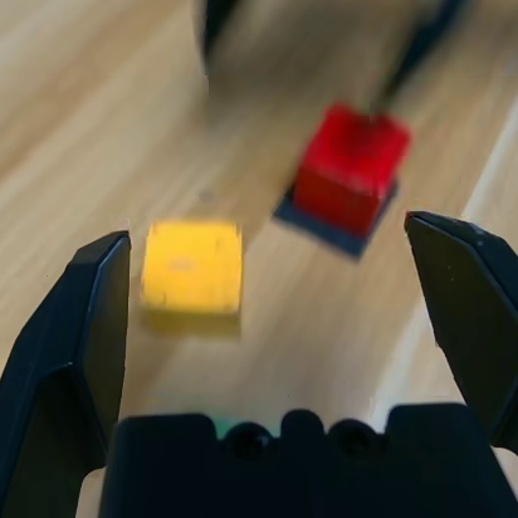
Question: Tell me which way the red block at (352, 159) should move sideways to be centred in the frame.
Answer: left

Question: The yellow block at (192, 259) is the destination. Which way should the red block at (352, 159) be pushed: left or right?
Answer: left

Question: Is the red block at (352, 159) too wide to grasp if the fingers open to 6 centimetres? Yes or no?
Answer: No

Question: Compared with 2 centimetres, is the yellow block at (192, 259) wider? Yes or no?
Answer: Yes

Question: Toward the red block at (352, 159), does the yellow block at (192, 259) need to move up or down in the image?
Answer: up

